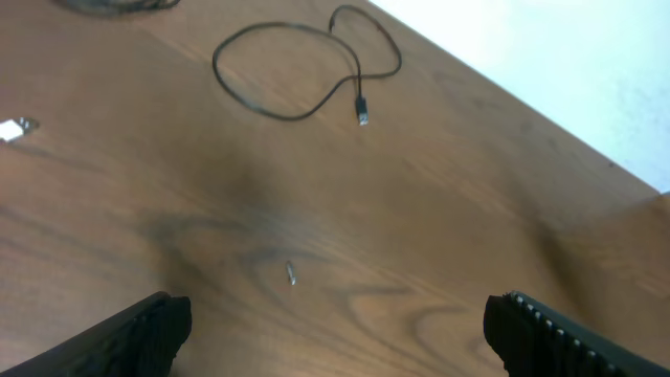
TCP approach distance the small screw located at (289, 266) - 0.221 metres
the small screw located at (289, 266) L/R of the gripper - left
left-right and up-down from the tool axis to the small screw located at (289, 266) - left: 0.052 metres, then down: 0.163 metres
